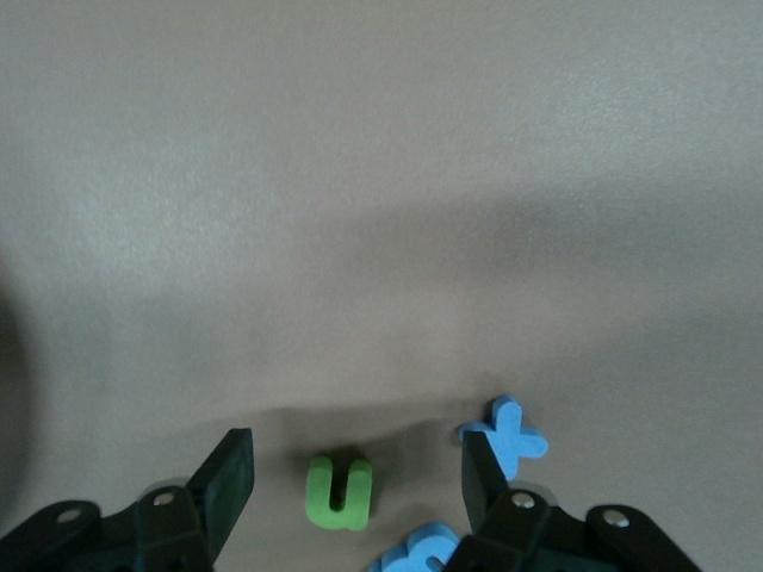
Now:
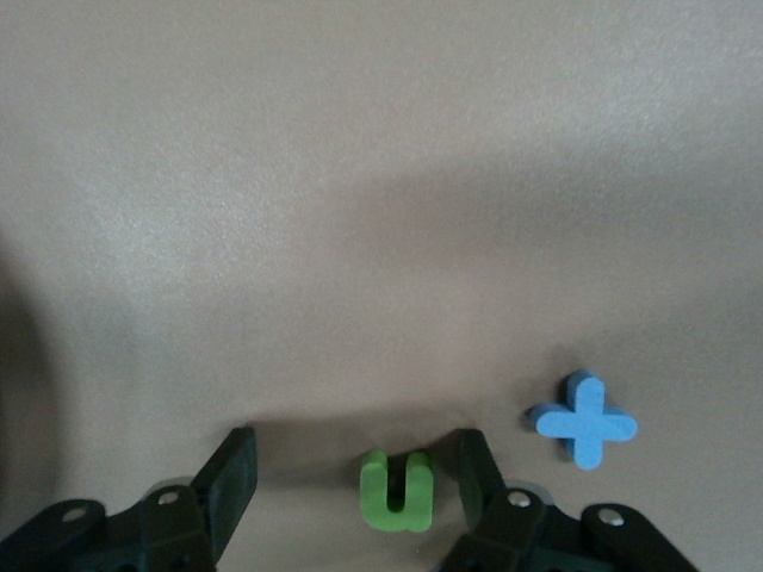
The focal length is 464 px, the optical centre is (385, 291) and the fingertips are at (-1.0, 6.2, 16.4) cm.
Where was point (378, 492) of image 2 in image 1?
[323, 493]
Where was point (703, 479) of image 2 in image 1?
[602, 494]
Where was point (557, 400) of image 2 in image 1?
[482, 420]
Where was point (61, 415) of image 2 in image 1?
[34, 411]
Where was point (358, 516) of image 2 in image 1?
[303, 514]
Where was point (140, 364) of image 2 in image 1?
[113, 367]
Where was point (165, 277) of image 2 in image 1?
[143, 290]
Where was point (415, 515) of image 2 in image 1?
[353, 515]
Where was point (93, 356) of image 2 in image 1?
[70, 358]
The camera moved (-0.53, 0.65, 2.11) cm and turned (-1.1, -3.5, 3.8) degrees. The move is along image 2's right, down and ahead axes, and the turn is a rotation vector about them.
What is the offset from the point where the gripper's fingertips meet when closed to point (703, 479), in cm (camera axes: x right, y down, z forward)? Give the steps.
Match in image 1: (602, 494)
Lens distortion: small
Corrected for the turn = (602, 494) rotated by (1.1, 3.5, -3.8) degrees = (649, 474)
Shift in x = 649 - 703 = -54 px
Pixels from centre = 649 - 385 = 264 px
Depth = (focal length * move right - pixels from centre * move ahead) / shift = (464 * (-0.53) - 264 * 2.11) / (-54) = (-245.92 - 557.04) / (-54) = -802.96 / (-54) = 14.9 cm
Right of the camera: about 10.4 cm
Down from the camera: about 6.1 cm
From the fingertips = (right, down, depth) - fingertips = (10.4, 6.1, 14.9) - (-1.0, 6.2, 16.4) = (11.4, -0.1, -1.5) cm
Between the fingers? no
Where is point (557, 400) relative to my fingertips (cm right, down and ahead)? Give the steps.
Match in image 1: (482, 420)
Lens distortion: small
Corrected for the turn = (482, 420) rotated by (1.1, 3.5, -3.8) degrees = (520, 405)
Shift in x = 520 - 557 = -37 px
Pixels from centre = 520 - 385 = 135 px
Depth = (focal length * move right - pixels from centre * move ahead) / shift = (464 * (-0.53) - 135 * 2.11) / (-37) = (-245.92 - 284.85) / (-37) = -530.77 / (-37) = 14.3 cm
Right of the camera = (x - centre x) * depth / focal length = (557 - 385) * 14.3 / 464 = 5.3 cm
Down from the camera = (y - centre y) * depth / focal length = (400 - 291) * 14.3 / 464 = 3.4 cm
From the fingertips = (right, down, depth) - fingertips = (5.3, 3.4, 14.3) - (-1.0, 6.2, 16.4) = (6.3, -2.8, -2.1) cm
Between the fingers? no
